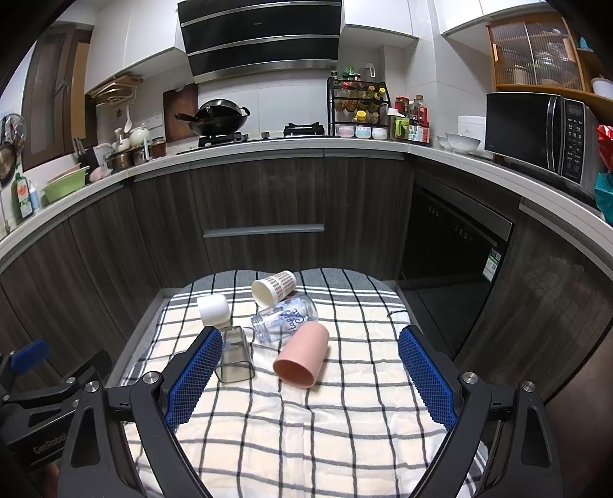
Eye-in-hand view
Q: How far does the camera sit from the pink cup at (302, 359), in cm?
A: I'd say 33.8 centimeters.
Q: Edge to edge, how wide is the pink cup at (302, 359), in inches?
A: About 2.7 inches.
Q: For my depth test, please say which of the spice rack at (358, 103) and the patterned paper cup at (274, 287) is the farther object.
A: Farther: the spice rack
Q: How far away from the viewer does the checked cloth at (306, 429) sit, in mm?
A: Somewhere near 294 millimeters.
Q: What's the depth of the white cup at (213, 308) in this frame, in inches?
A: I'd estimate 18.1 inches.
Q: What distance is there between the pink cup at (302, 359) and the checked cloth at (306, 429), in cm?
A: They're about 11.4 centimeters apart.
